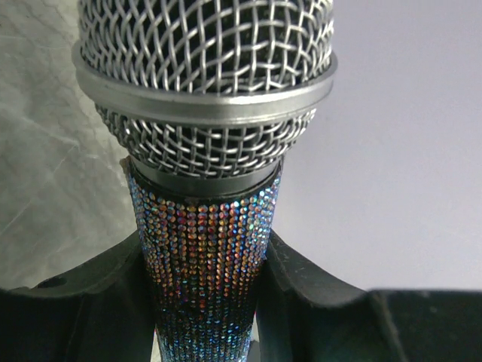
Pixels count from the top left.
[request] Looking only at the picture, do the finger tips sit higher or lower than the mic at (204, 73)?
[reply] lower
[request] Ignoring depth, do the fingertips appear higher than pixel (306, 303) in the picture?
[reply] yes
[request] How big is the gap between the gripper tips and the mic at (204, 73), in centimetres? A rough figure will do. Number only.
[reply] 10
